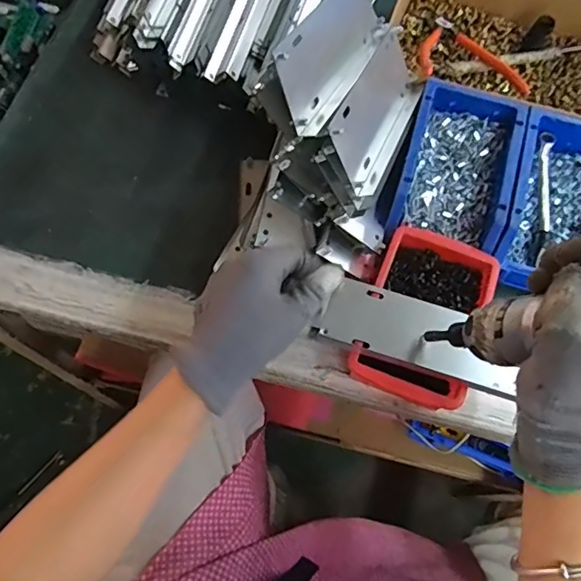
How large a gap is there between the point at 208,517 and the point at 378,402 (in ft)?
0.76

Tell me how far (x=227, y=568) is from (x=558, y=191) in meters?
0.50

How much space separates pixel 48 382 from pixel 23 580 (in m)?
0.99

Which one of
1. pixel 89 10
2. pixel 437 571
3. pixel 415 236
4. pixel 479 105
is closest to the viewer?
pixel 415 236

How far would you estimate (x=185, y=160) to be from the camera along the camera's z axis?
0.56 metres

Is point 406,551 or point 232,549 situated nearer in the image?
point 232,549

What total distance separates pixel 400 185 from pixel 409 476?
86.5 centimetres

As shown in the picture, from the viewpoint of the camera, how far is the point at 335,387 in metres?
0.46

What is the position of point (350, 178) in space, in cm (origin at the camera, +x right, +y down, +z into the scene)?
(4.7, -8.7, 40.7)

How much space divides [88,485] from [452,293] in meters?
0.32

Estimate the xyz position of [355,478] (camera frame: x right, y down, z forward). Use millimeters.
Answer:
(138, 402, 1088)

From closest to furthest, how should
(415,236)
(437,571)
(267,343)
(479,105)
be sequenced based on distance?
1. (267,343)
2. (415,236)
3. (479,105)
4. (437,571)

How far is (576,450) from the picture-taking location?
0.876ft

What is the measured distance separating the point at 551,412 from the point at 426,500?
0.94 metres

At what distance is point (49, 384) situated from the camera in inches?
48.45

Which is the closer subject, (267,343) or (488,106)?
(267,343)

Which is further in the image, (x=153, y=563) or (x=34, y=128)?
(x=34, y=128)

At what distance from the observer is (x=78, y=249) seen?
51.8 cm

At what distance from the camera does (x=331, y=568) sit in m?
0.67

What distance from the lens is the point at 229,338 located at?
35.7 cm

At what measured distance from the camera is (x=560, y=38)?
59.7 cm

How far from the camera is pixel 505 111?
508mm

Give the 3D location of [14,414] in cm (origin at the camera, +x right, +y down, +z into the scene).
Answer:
(-63.5, 28.7, 121.9)
